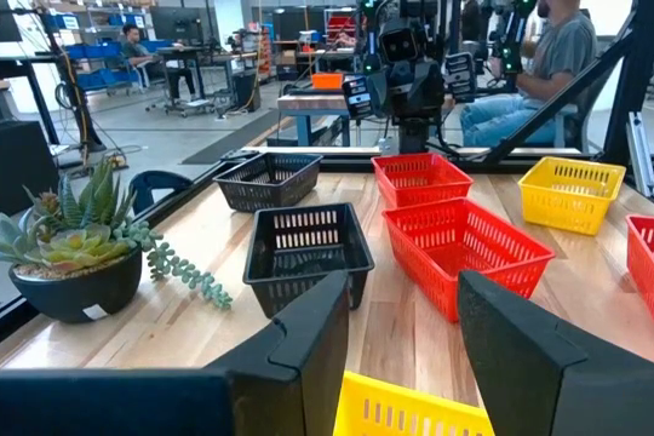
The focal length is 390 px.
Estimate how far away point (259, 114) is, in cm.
422.8
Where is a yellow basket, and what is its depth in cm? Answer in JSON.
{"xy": [571, 206], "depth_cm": 49.0}
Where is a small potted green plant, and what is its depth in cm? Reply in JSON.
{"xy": [73, 247], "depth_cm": 33.6}
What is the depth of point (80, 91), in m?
3.254
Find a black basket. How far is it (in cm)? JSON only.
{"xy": [271, 191], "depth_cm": 54.8}
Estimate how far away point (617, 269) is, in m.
0.424
